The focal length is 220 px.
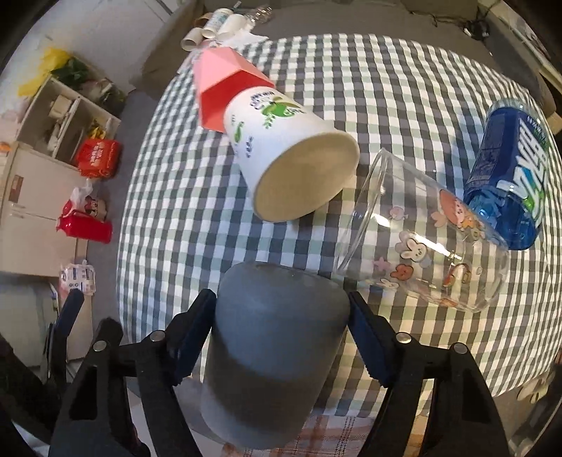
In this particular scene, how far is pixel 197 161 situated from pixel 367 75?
0.606 ft

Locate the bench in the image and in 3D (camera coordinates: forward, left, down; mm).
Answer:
(404,88), at (141, -114, -137)

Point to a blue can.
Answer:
(509, 169)

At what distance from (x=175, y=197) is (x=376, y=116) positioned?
19.3 centimetres

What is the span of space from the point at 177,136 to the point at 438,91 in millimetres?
276

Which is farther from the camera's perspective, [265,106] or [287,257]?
[287,257]

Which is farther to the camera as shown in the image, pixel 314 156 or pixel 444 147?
pixel 444 147

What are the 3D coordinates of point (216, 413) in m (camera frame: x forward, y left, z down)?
(0.077, 0.032, 0.088)

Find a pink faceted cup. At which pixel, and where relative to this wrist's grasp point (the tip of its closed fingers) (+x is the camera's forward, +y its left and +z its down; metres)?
(228, 84), offset (-0.005, 0.038, -0.144)

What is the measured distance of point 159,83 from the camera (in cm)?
50.5

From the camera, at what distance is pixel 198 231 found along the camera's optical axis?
6.83 inches

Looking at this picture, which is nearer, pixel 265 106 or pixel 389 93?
pixel 265 106

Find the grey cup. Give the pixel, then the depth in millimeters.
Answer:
[278,352], 76 millimeters

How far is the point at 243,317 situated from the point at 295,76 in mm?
212

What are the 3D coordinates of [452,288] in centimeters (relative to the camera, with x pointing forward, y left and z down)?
(8.0, -8.5, 2.6)

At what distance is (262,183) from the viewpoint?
98 mm

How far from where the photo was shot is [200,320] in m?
0.085

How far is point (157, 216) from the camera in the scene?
190 mm

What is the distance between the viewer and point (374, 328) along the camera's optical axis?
7.8 centimetres

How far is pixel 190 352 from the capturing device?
0.072 m

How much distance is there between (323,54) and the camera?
168mm
